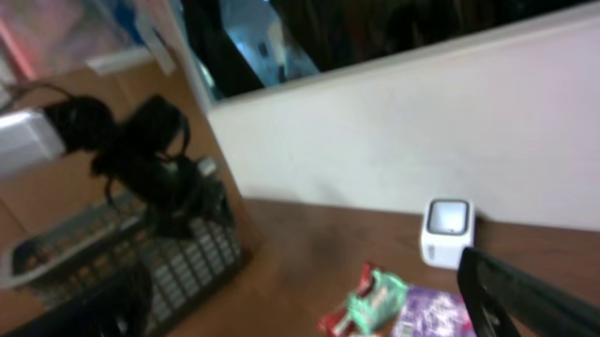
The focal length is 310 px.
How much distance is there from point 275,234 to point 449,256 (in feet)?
1.570

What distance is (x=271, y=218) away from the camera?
97.6 cm

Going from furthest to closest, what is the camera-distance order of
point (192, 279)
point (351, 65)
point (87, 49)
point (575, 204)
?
point (87, 49) > point (351, 65) > point (192, 279) > point (575, 204)

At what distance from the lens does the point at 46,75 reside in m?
0.821

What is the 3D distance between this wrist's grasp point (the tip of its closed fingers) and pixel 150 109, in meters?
0.407

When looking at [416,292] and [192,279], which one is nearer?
[416,292]

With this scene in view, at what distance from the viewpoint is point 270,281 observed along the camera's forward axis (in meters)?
0.702

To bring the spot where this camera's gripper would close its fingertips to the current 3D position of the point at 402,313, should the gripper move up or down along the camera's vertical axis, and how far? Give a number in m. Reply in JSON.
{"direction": "down", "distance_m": 0.183}

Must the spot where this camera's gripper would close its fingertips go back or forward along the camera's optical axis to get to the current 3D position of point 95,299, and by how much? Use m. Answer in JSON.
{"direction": "back", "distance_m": 0.026}

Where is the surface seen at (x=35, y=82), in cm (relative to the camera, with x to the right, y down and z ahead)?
(-68.4, -22.1, 78.6)

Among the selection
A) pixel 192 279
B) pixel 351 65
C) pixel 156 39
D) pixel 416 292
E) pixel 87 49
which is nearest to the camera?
pixel 416 292

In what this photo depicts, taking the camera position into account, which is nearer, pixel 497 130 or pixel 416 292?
pixel 416 292

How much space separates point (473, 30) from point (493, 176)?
0.919ft

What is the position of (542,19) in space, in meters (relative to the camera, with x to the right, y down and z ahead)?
(0.380, -0.230, 0.467)

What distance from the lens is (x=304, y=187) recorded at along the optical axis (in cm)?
96.7

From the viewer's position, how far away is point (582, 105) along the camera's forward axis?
46.8cm

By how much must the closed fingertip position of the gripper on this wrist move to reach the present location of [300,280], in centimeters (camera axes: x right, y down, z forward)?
(0.7, 21.5, 57.7)

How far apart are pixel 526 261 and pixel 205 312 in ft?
2.114

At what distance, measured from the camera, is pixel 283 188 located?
3.403ft

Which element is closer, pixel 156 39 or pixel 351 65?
pixel 351 65

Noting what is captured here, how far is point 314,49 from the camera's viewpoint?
2.550ft

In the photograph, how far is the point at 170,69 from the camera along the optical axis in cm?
103.4

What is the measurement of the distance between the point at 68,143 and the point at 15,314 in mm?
743

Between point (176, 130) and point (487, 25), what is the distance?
0.551m

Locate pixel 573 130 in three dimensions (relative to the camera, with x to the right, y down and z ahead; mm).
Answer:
(448, -60, 489)

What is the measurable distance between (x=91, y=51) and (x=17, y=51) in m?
0.164

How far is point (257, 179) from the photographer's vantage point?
111.0 centimetres
